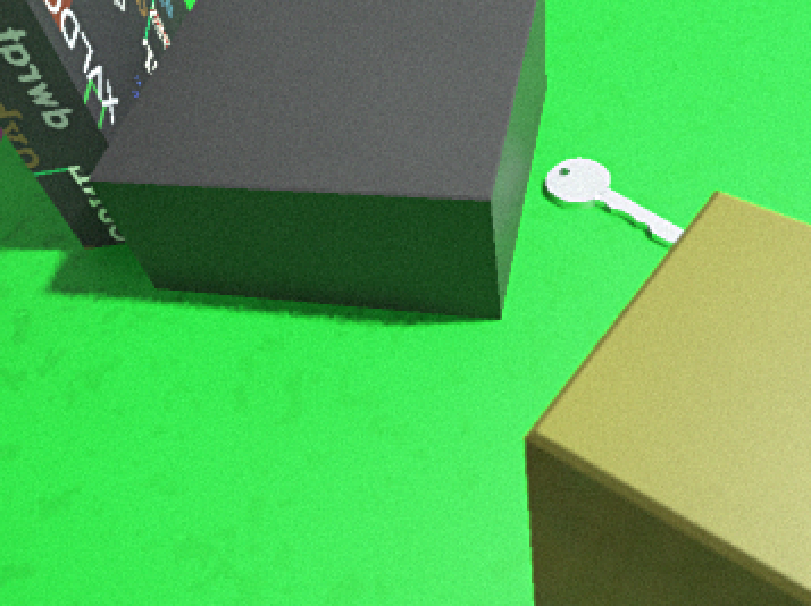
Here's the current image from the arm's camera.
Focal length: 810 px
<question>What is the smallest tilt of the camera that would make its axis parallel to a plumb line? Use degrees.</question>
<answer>39</answer>
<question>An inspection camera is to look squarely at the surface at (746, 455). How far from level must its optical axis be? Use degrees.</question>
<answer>90</answer>
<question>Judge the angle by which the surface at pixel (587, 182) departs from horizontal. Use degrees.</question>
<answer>0</answer>
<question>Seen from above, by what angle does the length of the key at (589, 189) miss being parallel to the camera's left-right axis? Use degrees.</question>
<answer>39</answer>
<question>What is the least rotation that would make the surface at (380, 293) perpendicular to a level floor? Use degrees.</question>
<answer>0</answer>
